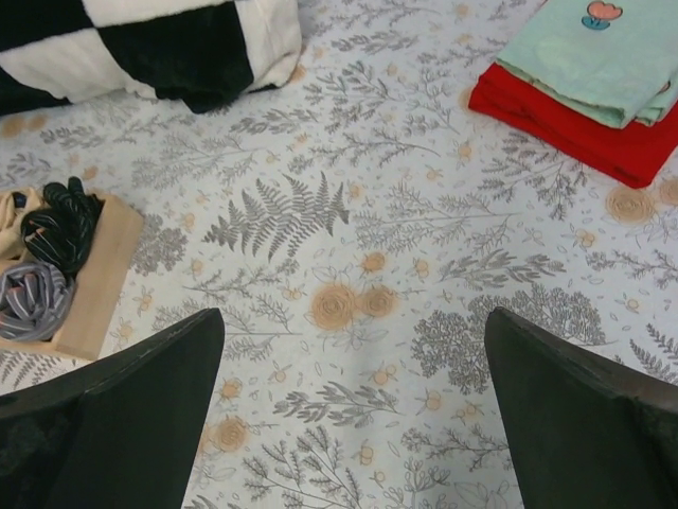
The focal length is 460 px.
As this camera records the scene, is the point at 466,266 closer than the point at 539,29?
Yes

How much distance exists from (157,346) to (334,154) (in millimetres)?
405

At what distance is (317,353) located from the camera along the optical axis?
0.41 meters

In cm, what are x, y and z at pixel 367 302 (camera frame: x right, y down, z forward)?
(2.6, 4.4, 41.6)

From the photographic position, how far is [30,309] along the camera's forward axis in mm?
394

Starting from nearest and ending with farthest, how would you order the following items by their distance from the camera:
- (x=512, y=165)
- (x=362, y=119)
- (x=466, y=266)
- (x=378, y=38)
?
(x=466, y=266)
(x=512, y=165)
(x=362, y=119)
(x=378, y=38)

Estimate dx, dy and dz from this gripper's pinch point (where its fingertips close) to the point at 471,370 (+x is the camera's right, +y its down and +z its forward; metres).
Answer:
(0.105, 0.075, 0.222)

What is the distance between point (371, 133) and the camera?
49.2 centimetres

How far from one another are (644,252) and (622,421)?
1.228ft

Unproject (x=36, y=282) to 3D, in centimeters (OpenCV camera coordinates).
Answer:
(-26.2, 2.4, 40.2)

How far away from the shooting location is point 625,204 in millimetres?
397

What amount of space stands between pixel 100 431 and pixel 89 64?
1.780 ft

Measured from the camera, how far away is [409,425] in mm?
366

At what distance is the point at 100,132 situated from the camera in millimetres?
588

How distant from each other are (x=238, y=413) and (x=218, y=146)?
0.30 meters

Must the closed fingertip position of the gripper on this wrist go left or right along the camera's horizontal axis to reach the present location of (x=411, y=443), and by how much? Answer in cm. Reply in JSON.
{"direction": "right", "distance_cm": 5.4}

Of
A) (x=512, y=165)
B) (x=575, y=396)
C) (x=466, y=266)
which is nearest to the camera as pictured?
(x=575, y=396)

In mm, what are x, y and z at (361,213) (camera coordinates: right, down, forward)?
(23, -40, 455)

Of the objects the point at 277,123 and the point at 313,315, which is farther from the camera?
the point at 277,123

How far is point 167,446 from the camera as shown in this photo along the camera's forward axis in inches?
4.25

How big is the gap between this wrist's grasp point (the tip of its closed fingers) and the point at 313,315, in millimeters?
278

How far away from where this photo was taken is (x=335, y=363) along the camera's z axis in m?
0.40

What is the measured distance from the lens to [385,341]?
39.8cm

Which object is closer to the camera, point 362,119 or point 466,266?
point 466,266

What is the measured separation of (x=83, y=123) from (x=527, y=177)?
0.55 meters

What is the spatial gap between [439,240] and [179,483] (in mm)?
344

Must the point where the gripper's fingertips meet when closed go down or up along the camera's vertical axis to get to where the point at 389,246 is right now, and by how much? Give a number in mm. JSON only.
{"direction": "up", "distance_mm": 28}
